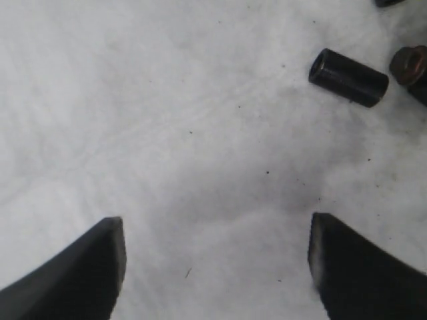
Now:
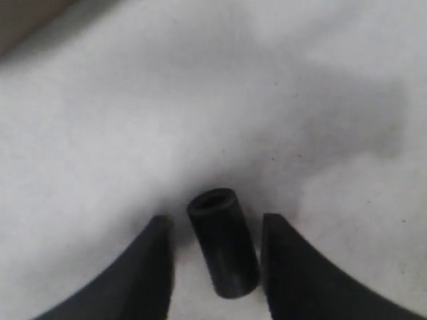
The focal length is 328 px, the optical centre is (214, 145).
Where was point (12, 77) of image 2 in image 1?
out of view
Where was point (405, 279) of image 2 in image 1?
out of view
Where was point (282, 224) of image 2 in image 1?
on the gripper
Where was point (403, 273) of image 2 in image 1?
out of view
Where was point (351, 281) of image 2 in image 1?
on the gripper
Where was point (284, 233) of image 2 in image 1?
on the gripper
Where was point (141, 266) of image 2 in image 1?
on the gripper
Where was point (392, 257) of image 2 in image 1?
out of view
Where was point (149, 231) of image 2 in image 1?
on the gripper
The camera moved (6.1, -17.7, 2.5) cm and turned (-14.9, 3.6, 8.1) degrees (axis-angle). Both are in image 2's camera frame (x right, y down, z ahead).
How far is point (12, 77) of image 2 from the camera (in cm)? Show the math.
In image 1: out of view, so can't triangulate
Depth: about 10.1 cm
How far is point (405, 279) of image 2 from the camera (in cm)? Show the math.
In image 1: out of view, so can't triangulate
Depth: about 14.3 cm
